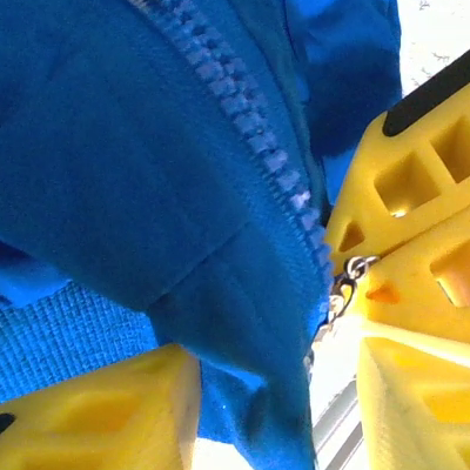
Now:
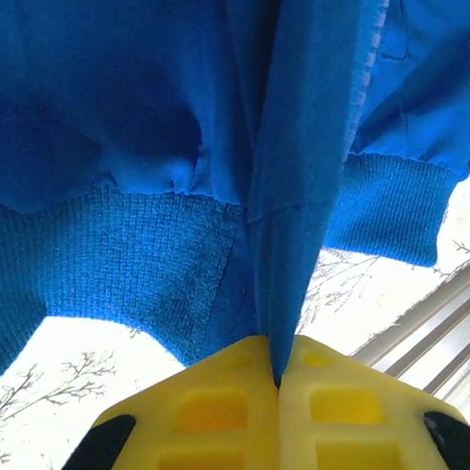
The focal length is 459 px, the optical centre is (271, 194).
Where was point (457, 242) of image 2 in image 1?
hidden
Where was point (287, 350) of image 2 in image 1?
on the gripper
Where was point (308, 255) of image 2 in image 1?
moved
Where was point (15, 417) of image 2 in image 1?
out of view
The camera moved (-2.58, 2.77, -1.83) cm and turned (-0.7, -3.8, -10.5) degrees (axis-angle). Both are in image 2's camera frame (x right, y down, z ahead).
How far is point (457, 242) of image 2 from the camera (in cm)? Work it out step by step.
In image 1: hidden, so can't triangulate
Depth ≈ 29.4 cm
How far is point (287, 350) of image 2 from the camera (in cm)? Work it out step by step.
In image 1: it moves with the camera, so can't triangulate
Depth ≈ 8.4 cm
